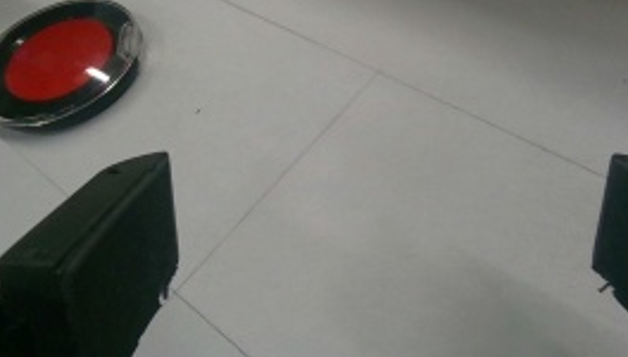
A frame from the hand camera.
Operator: For this image, determine the depth of the spot at [153, 241].
Robot: The spot at [153, 241] lies at roughly 88 mm from the camera.
Operator: Which one is more in the foreground, the spot at [308, 341] or the disc at pixel [58, 63]?
Robot: Comparing the spot at [308, 341] with the disc at pixel [58, 63], the nearer to the camera is the spot at [308, 341].
Operator: Depth of the spot at [379, 262] from the viewer?
Robot: The spot at [379, 262] lies at roughly 138 mm from the camera.
Operator: Which is more close to camera, the spot at [550, 339] or the spot at [132, 108]?
Robot: In the comparison between the spot at [550, 339] and the spot at [132, 108], the closer to the camera is the spot at [550, 339].
Operator: Guess how far the spot at [555, 46] is from the lens.
Robot: Judging by eye, the spot at [555, 46] is 165 mm from the camera.
Operator: What distance separates the spot at [507, 39] from the camera?
Robot: In this image, the depth of the spot at [507, 39] is roughly 170 mm.
